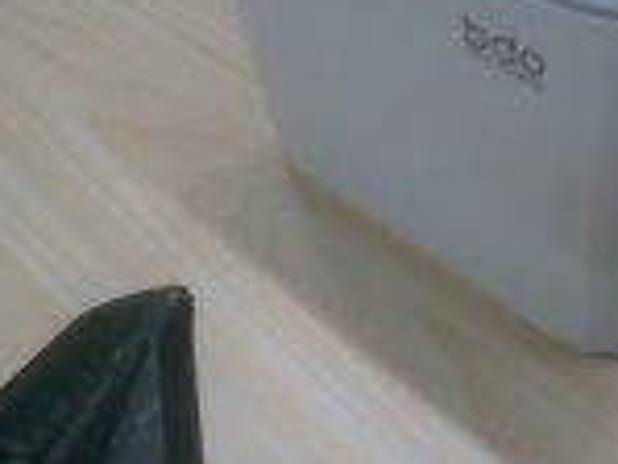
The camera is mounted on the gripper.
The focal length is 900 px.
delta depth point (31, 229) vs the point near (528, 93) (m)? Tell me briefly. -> Point (31, 229) is farther by 0.129 m.
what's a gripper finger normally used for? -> it's used for grasping and holding objects.
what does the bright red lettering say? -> the lettering isn't red, it's dark, and it says "bdo".
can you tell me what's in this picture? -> it's a blurry close-up of a pale grey-white object marked "bdo" on a light wood-grain surface, with a dark pointed gripper tip at the lower left.
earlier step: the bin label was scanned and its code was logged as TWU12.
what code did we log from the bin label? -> it was TWU12.
